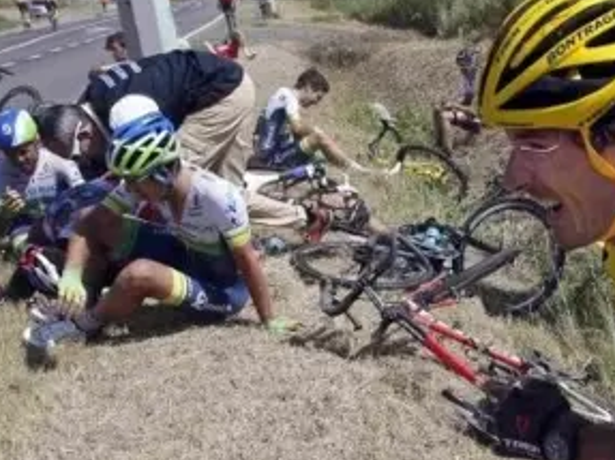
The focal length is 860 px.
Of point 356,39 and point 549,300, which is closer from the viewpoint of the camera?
point 549,300

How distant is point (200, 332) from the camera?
4.51 metres

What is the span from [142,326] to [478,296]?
2518 millimetres

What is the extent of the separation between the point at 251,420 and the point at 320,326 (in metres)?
1.14

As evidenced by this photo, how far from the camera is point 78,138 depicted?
20.3 feet

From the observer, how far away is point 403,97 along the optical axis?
15.9m

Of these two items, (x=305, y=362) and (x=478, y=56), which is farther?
(x=478, y=56)

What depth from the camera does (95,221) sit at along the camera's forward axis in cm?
480

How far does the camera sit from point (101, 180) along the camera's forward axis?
18.3 feet

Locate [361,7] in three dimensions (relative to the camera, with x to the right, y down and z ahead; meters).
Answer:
(2.07, -8.79, 34.78)

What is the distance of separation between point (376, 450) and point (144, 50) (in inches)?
202

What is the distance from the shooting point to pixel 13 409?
3742 mm

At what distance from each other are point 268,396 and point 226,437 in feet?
1.20

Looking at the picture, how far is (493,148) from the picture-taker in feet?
36.8

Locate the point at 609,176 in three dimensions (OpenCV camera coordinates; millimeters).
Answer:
(512, -90, 1512)

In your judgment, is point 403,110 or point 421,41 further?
point 421,41

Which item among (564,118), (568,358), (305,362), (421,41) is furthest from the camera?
(421,41)

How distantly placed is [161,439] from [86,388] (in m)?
0.69

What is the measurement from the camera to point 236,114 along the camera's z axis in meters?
6.46

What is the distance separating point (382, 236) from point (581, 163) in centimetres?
451

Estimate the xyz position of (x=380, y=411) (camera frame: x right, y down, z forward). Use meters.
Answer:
(0.30, 0.76, 3.61)

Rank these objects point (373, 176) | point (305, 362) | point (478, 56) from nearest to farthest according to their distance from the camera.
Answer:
point (305, 362) < point (373, 176) < point (478, 56)

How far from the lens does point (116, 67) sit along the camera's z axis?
591cm
